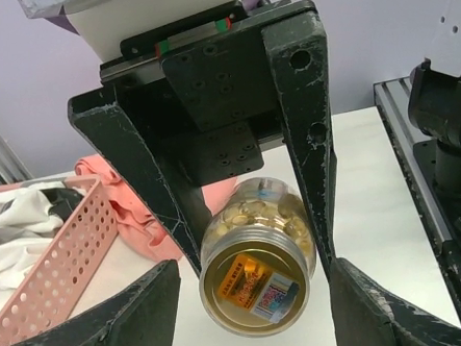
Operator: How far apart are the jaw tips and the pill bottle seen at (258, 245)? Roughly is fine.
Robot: 1 cm
